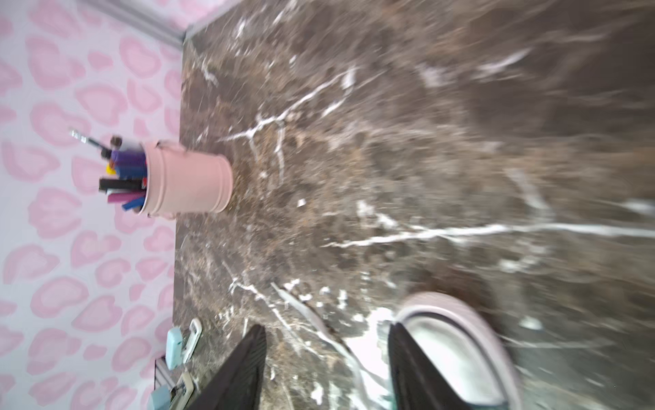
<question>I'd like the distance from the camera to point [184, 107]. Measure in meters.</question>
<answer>0.482 meters</answer>
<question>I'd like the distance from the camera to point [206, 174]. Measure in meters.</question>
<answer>0.342 meters</answer>
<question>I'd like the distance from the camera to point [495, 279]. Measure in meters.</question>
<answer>0.172 meters</answer>
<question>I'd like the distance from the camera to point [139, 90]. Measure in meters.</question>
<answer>0.497 meters</answer>
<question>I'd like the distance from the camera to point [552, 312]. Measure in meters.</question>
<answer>0.154 meters</answer>
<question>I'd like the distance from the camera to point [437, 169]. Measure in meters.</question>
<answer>0.196 meters</answer>
